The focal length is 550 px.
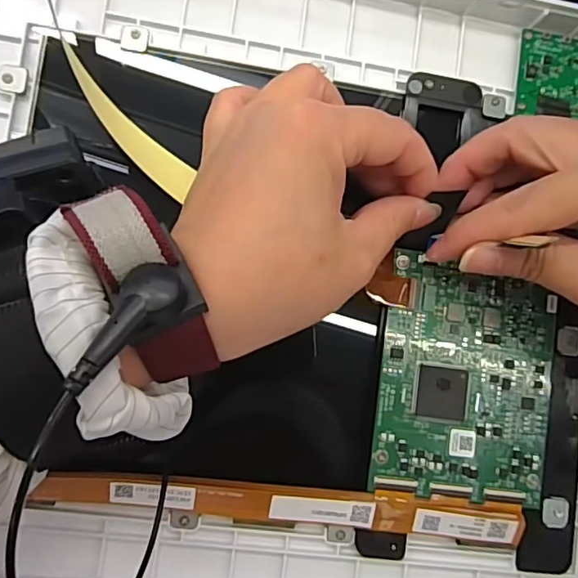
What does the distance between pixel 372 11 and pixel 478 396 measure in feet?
0.545

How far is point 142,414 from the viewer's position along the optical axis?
14.2 cm

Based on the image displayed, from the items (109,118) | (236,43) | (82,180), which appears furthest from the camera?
(236,43)

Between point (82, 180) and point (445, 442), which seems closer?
point (82, 180)

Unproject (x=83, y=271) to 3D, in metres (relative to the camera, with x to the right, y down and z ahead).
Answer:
(-0.055, -0.005, 0.147)

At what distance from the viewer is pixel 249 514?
0.666ft

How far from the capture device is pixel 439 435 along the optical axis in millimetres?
212

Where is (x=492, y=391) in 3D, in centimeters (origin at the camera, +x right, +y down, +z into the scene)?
(8.1, 4.1, 21.6)

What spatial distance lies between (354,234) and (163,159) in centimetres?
8.6

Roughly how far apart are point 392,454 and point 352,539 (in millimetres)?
37

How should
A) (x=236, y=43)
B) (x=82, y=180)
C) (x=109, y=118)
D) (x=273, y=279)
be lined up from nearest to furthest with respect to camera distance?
(x=273, y=279) < (x=82, y=180) < (x=109, y=118) < (x=236, y=43)

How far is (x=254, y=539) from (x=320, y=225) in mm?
127

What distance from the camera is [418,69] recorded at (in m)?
0.233

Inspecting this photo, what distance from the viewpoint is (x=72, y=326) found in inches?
5.27

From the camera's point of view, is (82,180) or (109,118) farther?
(109,118)

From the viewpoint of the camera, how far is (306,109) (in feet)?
0.527

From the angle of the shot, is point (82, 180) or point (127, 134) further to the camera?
point (127, 134)

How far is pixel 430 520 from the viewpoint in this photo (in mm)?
211

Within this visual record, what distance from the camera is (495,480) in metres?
0.213

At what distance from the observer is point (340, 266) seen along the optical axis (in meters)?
0.165

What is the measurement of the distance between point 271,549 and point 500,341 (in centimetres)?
12.2

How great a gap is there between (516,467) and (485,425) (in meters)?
0.021

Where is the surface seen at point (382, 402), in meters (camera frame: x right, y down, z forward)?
(0.036, 0.044, 0.211)
